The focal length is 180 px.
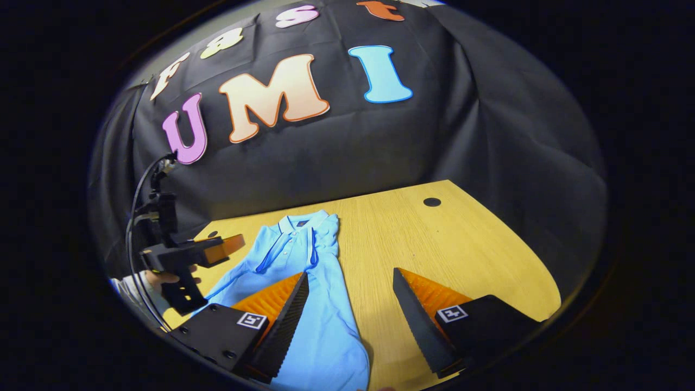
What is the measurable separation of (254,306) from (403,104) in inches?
24.66

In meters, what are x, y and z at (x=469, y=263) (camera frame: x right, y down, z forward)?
(0.219, 0.130, 0.237)

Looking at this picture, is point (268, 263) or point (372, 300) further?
point (268, 263)

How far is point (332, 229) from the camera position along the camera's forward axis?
0.406 metres

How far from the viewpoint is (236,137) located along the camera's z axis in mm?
451

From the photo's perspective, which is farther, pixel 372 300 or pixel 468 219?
pixel 468 219

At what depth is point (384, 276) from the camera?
0.887 feet

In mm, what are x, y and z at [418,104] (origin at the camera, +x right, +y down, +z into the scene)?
(237, -365, 469)

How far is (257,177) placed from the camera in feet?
1.791

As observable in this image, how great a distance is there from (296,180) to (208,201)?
44.7 cm

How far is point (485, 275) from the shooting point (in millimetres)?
201

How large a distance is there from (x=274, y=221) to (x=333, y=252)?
312 mm

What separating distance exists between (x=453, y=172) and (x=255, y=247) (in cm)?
76.0

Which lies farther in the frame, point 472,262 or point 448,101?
point 448,101

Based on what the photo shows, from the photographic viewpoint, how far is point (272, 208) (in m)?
0.627

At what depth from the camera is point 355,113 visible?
473mm

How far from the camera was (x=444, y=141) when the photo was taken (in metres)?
0.555
